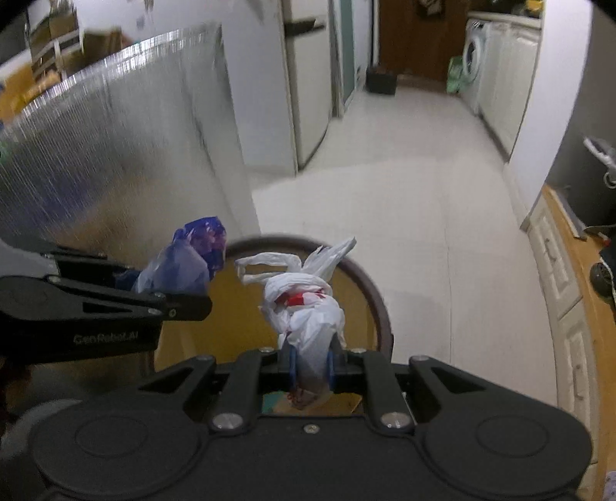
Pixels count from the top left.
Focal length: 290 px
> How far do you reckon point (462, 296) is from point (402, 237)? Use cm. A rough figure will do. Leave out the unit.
32
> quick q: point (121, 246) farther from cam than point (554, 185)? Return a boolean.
False
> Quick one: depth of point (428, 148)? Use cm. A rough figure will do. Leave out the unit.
145
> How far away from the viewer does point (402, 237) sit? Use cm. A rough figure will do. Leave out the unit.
103
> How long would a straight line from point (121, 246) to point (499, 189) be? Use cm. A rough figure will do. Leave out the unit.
153
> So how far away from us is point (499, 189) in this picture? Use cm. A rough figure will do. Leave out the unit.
120
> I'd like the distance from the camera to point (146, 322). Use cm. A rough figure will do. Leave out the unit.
12
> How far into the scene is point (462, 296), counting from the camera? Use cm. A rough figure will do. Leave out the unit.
86
